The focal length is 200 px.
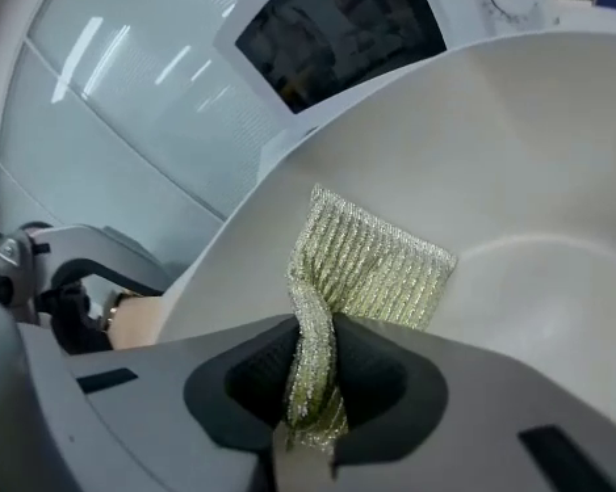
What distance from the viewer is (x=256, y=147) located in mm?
1037

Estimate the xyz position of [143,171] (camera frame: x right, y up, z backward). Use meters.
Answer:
(-1.032, 0.424, -0.990)

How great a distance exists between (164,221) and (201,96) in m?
0.895

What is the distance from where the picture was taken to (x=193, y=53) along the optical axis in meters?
0.623

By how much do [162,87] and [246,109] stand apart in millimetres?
477

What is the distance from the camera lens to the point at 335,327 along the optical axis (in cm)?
10.1

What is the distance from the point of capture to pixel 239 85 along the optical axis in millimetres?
787

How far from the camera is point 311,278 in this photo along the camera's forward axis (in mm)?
115

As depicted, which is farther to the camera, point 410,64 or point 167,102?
point 167,102

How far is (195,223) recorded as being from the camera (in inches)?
52.10

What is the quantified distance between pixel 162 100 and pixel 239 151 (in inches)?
20.49

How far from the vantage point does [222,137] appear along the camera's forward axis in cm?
95.8

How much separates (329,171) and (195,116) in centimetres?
115.1

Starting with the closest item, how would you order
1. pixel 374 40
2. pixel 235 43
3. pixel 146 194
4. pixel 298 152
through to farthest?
pixel 298 152
pixel 374 40
pixel 235 43
pixel 146 194

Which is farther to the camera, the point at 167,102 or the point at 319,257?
the point at 167,102

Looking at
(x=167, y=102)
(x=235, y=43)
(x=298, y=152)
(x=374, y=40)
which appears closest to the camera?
(x=298, y=152)

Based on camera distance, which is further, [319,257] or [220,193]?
[220,193]

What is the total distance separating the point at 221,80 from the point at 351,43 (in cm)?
95.8

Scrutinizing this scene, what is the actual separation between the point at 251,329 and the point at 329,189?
3.47 inches

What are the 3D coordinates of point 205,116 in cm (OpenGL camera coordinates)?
(-56.3, 67.1, -86.1)

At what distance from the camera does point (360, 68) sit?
19.2 cm

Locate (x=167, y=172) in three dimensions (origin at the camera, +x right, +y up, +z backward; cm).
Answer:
(-87.3, 42.1, -103.3)

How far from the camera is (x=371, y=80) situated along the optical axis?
0.661 ft
